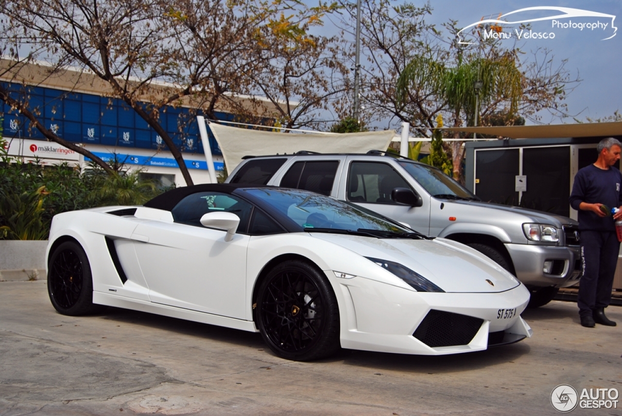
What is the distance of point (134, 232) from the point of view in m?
5.80

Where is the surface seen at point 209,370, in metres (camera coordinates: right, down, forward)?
(-0.67, 1.07, 4.35)

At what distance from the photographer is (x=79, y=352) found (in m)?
4.68

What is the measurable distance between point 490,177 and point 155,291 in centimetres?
907

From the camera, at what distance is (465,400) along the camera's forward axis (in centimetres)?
379

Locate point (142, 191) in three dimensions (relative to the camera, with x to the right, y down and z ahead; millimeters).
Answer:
(-3419, -330, 13273)

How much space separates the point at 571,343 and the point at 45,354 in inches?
168

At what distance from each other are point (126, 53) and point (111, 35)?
0.54 metres

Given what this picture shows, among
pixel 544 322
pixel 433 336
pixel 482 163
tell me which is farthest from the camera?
pixel 482 163

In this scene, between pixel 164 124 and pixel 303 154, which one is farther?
pixel 164 124

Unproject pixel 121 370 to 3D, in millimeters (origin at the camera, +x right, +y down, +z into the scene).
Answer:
(-1219, 1044, 4223)

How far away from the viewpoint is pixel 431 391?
13.0 feet

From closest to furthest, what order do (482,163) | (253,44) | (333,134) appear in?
(333,134) < (482,163) < (253,44)

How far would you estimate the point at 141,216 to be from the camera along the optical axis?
6004mm

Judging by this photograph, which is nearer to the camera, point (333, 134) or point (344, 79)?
point (333, 134)

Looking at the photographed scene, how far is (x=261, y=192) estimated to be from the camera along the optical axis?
18.6 feet

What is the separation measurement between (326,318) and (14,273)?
6782 mm

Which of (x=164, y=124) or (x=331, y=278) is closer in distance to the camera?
(x=331, y=278)

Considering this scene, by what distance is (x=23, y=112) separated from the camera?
16.2 metres

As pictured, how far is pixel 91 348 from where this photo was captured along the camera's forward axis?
4.86 m

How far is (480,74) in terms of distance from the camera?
752 inches

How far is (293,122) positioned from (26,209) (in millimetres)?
13630

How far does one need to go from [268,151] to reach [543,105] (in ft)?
58.3
